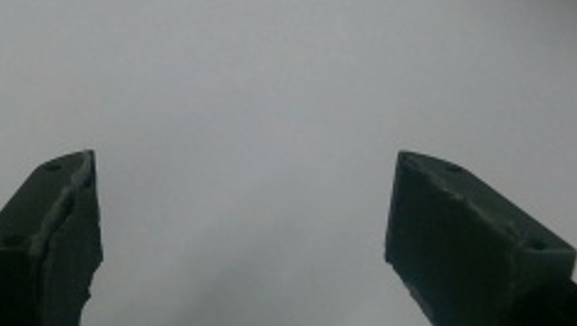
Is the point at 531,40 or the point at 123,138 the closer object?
the point at 123,138

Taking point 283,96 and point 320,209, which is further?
point 283,96

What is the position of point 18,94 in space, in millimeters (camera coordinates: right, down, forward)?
(-104, -27, 191)

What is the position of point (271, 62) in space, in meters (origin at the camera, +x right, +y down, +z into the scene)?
(-0.008, -0.045, 0.238)

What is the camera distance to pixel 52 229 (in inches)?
2.84

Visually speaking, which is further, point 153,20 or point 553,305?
point 153,20

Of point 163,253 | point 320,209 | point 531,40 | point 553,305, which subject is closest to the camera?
point 553,305

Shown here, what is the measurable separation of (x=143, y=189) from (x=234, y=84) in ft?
0.212

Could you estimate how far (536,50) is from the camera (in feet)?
0.964

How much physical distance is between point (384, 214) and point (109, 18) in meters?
0.142

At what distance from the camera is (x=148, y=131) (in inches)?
7.87

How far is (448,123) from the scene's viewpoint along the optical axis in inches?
9.74

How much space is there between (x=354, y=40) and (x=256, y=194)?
10.3cm

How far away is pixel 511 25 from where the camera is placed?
0.988ft

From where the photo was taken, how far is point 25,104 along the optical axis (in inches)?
7.48

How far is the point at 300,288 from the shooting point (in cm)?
18.4

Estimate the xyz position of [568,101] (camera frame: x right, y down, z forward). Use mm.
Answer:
(131, -29, 278)

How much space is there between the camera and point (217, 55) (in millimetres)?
231

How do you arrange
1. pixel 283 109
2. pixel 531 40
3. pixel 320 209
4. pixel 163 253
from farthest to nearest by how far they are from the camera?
pixel 531 40
pixel 283 109
pixel 320 209
pixel 163 253

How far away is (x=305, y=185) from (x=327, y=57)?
71mm

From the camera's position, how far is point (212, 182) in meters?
0.196

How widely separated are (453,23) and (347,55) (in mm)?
70

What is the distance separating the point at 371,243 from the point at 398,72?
0.303ft
